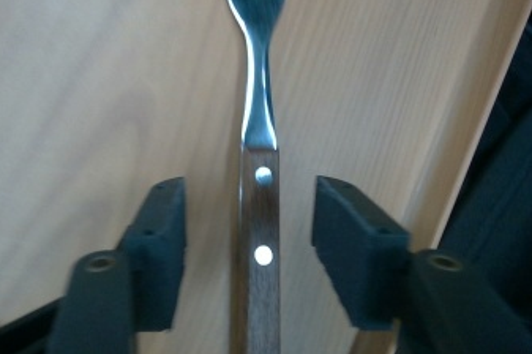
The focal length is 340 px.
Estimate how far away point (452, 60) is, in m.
0.141
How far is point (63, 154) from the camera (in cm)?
11.5
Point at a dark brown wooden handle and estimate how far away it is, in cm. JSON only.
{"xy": [256, 302], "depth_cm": 9.4}
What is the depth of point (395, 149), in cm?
13.9
